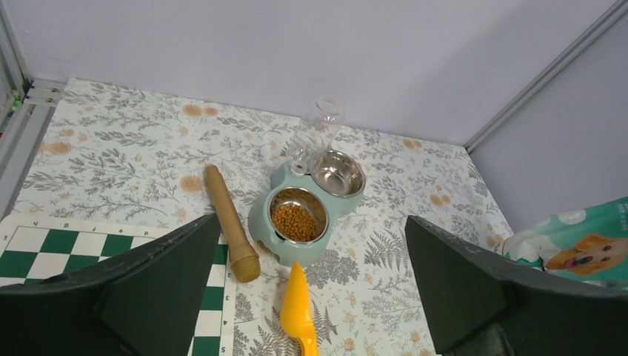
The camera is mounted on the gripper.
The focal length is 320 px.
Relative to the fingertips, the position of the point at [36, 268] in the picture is lower.
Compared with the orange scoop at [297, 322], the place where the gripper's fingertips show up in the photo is higher.
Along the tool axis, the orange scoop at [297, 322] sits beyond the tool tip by 60 mm.
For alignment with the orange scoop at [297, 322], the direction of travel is left.
